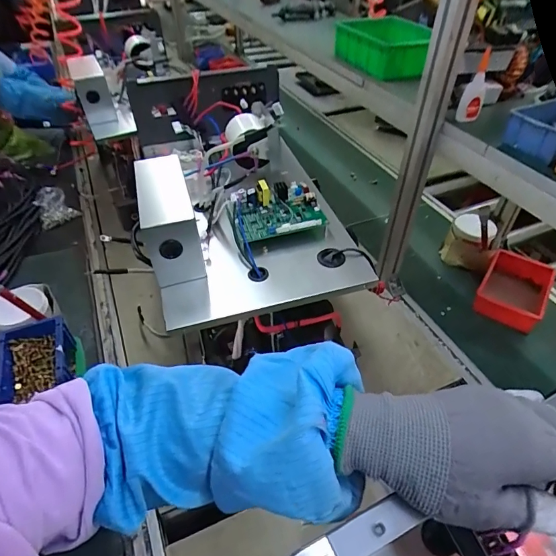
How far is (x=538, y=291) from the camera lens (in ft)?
3.236

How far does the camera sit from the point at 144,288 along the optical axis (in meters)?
0.972

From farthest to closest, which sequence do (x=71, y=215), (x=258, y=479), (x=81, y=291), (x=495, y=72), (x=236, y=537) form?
1. (x=71, y=215)
2. (x=81, y=291)
3. (x=495, y=72)
4. (x=236, y=537)
5. (x=258, y=479)

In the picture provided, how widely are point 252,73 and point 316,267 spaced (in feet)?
1.549

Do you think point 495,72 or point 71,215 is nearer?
point 495,72

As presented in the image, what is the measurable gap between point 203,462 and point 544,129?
0.648 meters

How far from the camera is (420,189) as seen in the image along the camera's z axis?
31.96 inches

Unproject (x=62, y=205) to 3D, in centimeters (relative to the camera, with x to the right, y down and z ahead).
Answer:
(-63.7, -21.3, 118.9)

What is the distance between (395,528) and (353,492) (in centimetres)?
3.5

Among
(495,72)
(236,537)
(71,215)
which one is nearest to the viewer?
(236,537)

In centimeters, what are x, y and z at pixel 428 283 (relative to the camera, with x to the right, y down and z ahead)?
(40.1, 1.3, 107.1)

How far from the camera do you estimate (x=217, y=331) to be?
71.5 centimetres

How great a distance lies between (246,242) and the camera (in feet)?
2.055

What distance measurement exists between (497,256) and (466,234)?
0.091m

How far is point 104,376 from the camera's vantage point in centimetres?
29.3

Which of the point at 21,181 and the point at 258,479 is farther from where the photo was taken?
the point at 21,181

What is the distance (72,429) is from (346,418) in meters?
0.173

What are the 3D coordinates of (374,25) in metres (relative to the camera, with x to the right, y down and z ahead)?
(0.239, -0.628, 1.001)

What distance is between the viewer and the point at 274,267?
2.185 feet

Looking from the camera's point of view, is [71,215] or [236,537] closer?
[236,537]

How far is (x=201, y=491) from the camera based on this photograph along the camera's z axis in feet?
0.917

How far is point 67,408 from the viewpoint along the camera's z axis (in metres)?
0.269
